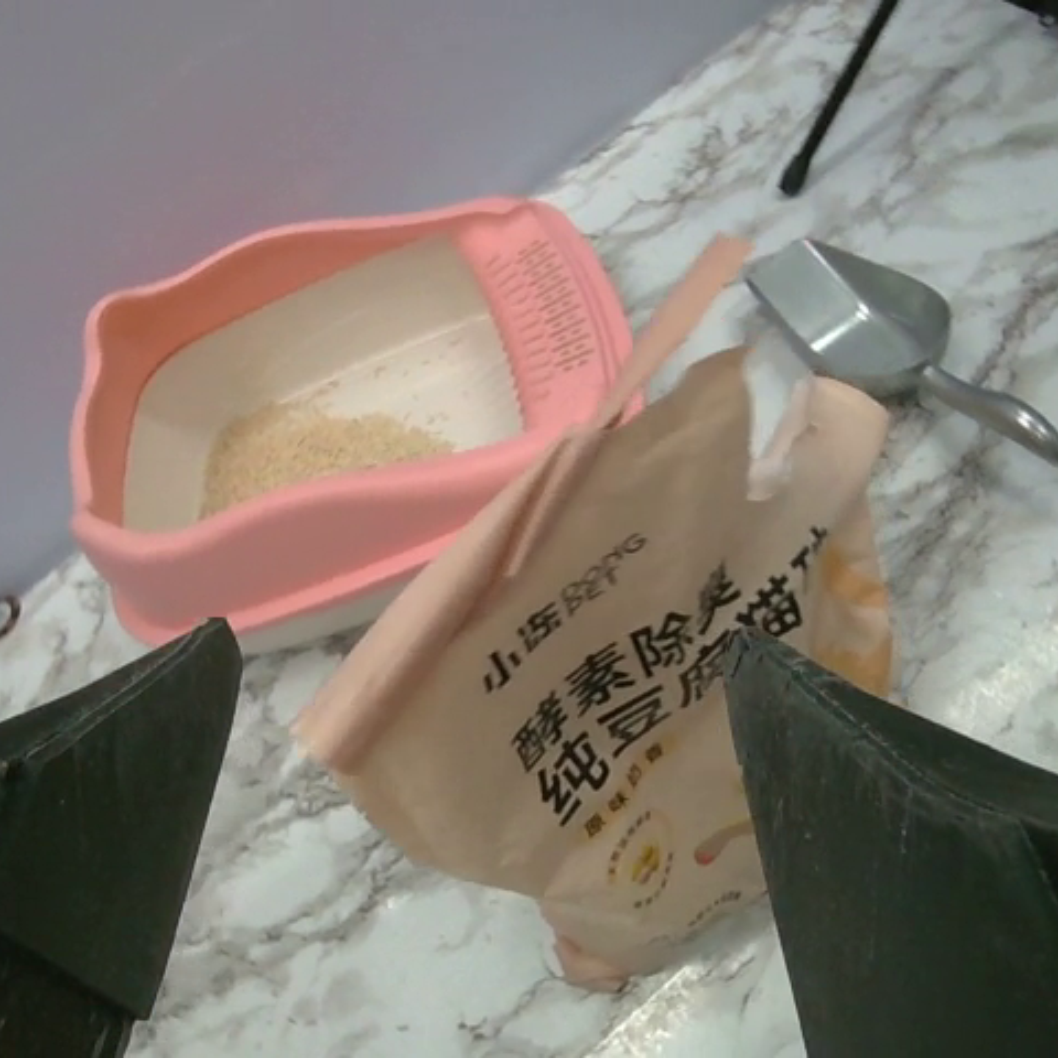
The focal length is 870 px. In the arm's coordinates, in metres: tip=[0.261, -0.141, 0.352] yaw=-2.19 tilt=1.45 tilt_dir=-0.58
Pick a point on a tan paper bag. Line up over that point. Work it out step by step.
Tan paper bag: at (525, 726)
Spot straight below the gripper: (698, 905)
Gap right in the image ≈ -0.032 m
Gap up in the image ≈ 0.034 m
Image right, in the arm's axes = (cos(yaw), sin(yaw)) = (cos(-2.19), sin(-2.19)) = (-0.580, -0.814)
Image up, in the arm's axes = (-sin(yaw), cos(yaw)) = (0.814, -0.580)
Move = gap right · image right + gap up · image up = -0.032 · (-0.580, -0.814) + 0.034 · (0.814, -0.580) = (0.046, 0.006) m
Target = tip + move = (0.261, -0.141) + (0.046, 0.006) = (0.307, -0.135) m
Length of the move = √(0.046² + 0.006²) = 0.046 m
Lined up before moving (within 0.02 m)? 0.046 ≥ 0.02, so no
